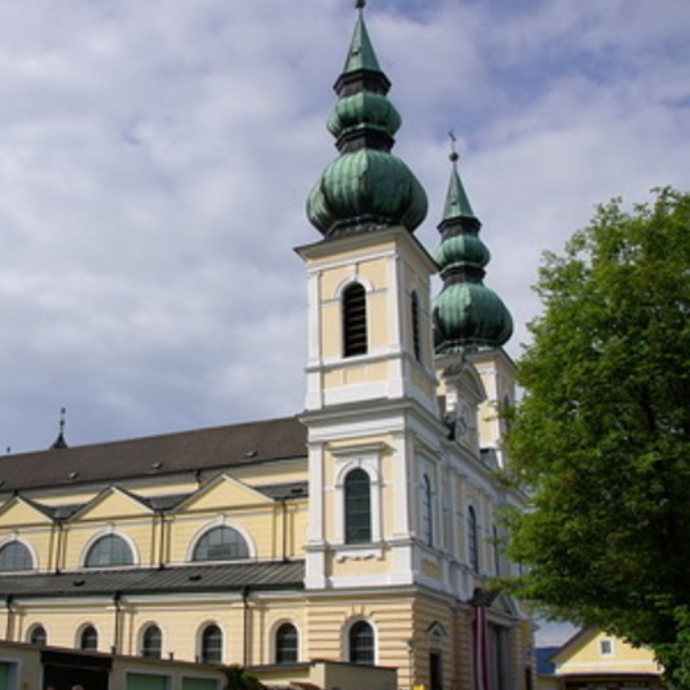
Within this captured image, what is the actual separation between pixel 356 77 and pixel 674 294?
2314 cm

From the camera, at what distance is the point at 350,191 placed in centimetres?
3707

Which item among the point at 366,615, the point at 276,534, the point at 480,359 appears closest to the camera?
the point at 366,615

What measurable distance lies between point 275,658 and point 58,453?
2094cm

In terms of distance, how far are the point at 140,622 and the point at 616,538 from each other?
71.0ft

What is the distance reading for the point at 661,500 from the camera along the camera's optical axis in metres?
19.1

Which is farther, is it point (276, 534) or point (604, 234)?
point (276, 534)

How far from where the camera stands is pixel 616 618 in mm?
20581

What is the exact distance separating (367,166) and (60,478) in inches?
849

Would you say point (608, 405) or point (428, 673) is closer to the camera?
point (608, 405)

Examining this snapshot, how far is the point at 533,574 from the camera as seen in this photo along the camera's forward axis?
70.3 ft

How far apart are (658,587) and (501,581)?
490cm

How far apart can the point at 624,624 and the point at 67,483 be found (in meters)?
30.8

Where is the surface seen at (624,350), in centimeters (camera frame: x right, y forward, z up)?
(578, 2015, -11)

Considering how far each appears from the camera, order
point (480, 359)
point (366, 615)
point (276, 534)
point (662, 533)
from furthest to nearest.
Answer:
1. point (480, 359)
2. point (276, 534)
3. point (366, 615)
4. point (662, 533)

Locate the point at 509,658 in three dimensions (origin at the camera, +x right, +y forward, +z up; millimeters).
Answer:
(7021, 41276, -13369)

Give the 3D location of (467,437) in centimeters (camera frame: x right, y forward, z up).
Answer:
(520, 4122, -392)

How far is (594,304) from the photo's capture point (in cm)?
2124

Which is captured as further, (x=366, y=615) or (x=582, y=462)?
(x=366, y=615)

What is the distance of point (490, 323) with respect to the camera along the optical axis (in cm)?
4963

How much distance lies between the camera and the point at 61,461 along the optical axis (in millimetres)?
48056

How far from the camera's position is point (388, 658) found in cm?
3066

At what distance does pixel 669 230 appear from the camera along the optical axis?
20988mm
